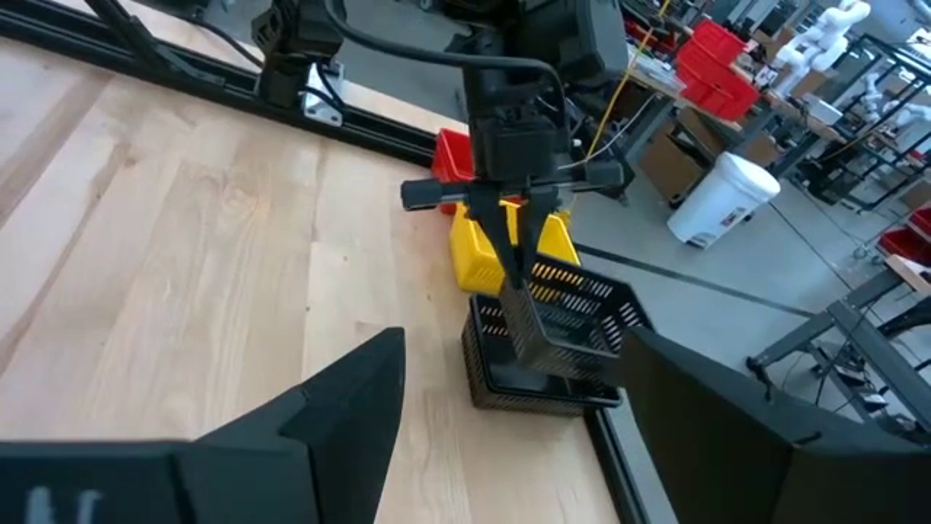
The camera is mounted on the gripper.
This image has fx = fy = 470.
### quick check: the black basket at (573, 310) left or right of the tool tip
right

### Ignoring left-right and up-down, how far ahead of the fingers along the tool axis is the black basket at (573, 310)? (Unit: cm)
36.7 cm

### What's the straight-line gap from fingertip to the yellow basket at (476, 267)? (Unit: cm)
41.1 cm

